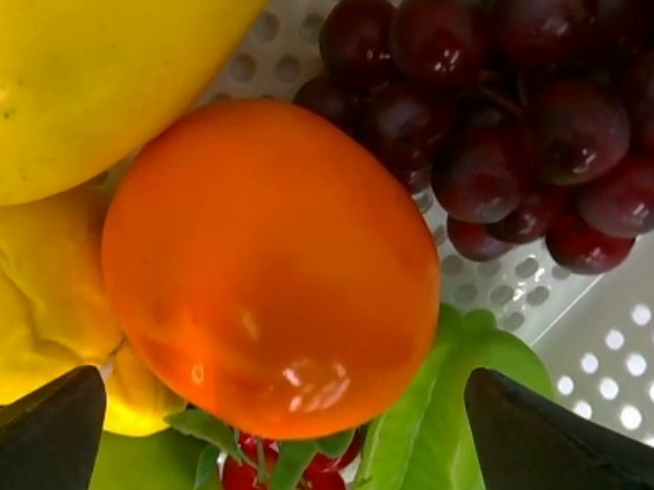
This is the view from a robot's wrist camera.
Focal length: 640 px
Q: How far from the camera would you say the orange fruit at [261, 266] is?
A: 13.1 cm.
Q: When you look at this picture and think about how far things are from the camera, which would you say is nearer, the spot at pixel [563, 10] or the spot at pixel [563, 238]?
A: The spot at pixel [563, 10].
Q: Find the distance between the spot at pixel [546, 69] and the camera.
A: 13.6 cm.
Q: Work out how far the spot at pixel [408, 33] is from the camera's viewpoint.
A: 13.4 cm.
